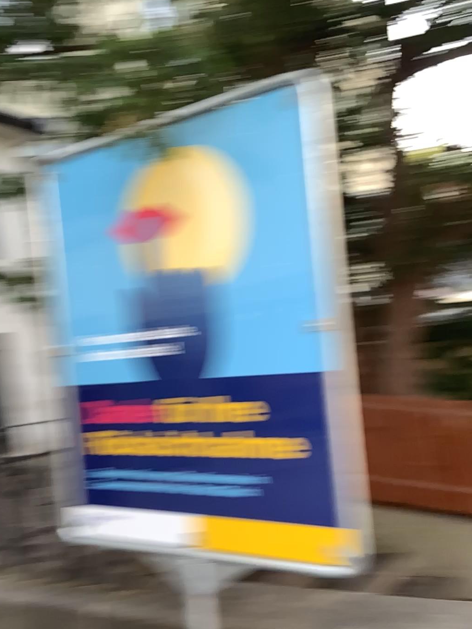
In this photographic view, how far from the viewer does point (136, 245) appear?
7.31 ft

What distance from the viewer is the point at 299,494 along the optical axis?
1910mm

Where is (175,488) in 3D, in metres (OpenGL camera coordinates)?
(-0.18, -0.51, -2.16)

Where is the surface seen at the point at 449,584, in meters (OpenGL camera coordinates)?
(0.75, -0.95, -2.58)

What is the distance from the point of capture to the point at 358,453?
187 cm

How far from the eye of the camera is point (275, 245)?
193cm

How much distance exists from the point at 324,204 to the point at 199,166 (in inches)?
17.0

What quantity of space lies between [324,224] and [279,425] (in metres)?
0.53

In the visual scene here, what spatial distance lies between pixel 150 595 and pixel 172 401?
1364mm

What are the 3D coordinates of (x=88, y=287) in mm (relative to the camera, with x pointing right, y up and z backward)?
(-469, 86, -2355)

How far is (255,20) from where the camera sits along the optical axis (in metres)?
1.86

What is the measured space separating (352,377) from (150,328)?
0.66 m

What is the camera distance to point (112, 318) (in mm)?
2299

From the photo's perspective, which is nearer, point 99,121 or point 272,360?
point 272,360

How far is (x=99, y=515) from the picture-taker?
2.36 meters

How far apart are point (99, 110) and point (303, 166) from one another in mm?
904

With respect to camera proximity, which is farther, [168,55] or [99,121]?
[99,121]

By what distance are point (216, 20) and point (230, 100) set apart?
20 cm

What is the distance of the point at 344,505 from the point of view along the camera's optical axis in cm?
185

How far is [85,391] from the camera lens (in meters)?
2.38
